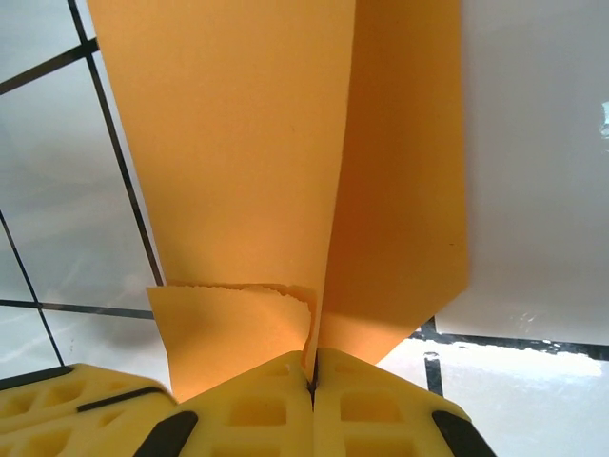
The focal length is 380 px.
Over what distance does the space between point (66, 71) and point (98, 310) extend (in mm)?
102

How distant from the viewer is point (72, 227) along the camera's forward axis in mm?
160

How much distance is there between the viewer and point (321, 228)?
10.3cm

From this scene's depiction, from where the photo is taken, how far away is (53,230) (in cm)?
16.8

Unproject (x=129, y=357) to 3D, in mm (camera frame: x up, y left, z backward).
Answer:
(-58, 81, -173)

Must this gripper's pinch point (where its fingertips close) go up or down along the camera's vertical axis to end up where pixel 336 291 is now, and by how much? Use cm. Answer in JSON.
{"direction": "up", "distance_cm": 1.8}

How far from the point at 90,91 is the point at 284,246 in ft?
0.291

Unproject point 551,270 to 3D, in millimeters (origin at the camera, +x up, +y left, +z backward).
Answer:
(-9, -55, -83)

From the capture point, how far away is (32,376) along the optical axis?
11.7 centimetres

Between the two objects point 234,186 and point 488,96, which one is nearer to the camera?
point 488,96

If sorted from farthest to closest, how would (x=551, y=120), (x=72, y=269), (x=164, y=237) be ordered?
1. (x=72, y=269)
2. (x=164, y=237)
3. (x=551, y=120)

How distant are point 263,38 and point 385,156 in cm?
4.3

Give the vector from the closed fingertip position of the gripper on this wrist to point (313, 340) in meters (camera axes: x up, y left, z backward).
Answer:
(0.003, -0.001, -0.017)

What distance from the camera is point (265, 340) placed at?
0.410 feet

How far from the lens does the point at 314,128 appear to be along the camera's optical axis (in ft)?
0.312

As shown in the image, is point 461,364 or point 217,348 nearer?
point 461,364

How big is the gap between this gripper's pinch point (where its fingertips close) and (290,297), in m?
0.027

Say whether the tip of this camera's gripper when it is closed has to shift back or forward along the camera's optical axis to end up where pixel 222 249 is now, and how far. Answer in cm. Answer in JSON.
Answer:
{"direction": "forward", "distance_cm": 2.9}

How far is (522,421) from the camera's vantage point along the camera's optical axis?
97 millimetres

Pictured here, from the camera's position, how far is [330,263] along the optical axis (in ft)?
0.342

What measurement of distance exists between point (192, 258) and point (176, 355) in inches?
1.73

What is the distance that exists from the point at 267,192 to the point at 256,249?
0.019 metres

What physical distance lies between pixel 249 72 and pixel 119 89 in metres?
0.052

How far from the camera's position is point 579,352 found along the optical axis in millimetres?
86

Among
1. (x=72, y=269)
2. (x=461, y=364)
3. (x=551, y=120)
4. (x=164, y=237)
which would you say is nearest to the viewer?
(x=551, y=120)

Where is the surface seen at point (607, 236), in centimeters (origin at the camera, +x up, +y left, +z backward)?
(-0.1, -6.3, -7.7)

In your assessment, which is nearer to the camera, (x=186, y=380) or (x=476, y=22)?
(x=476, y=22)
